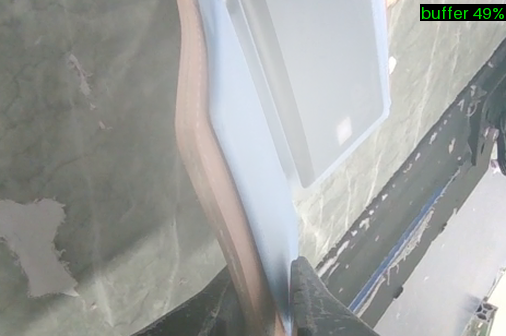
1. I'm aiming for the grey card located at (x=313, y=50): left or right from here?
right
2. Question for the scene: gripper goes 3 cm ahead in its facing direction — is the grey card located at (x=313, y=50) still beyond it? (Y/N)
Y
